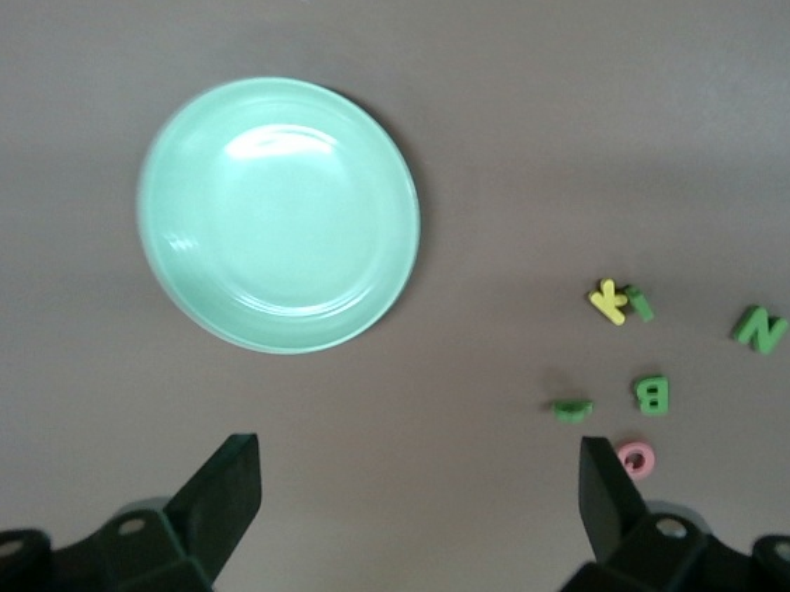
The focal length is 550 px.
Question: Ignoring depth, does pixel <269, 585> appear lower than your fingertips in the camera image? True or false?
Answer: True

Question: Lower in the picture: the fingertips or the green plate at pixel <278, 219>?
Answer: The fingertips

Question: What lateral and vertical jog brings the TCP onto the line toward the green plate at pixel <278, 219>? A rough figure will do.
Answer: Left by 12 cm; up by 7 cm

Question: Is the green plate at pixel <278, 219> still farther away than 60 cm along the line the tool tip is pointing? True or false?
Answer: False

